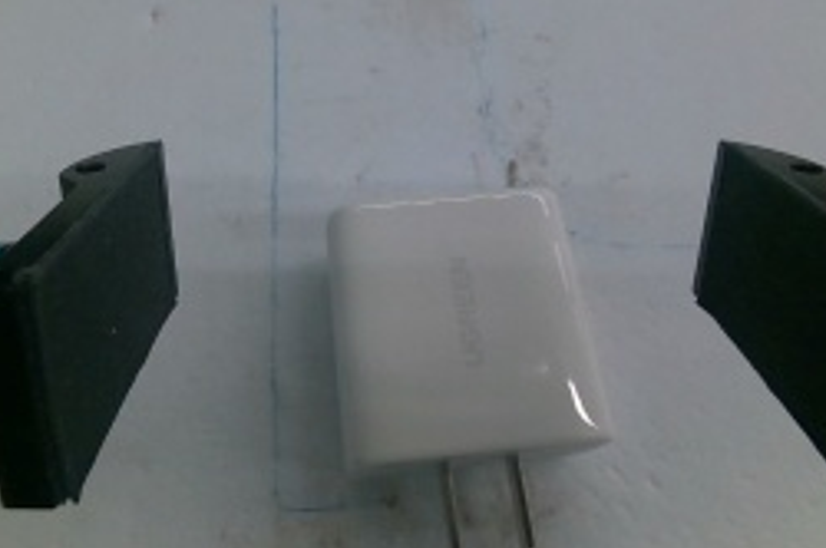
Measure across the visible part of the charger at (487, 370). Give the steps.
Actual size ≈ 4.6 cm
Endpoints: (337, 385), (597, 360)
Apparent size = sqrt((597 - 337)^2 + (385 - 360)^2) = 261 px
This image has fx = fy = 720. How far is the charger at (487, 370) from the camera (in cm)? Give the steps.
Distance = focal length * actual size / apparent size = 720 * 4.6 / 261 = 12.7 cm
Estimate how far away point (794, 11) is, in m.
0.201
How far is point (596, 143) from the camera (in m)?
0.179
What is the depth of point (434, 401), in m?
0.122
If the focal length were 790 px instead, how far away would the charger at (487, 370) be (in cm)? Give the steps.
Distance = focal length * actual size / apparent size = 790 * 4.6 / 261 = 13.9 cm
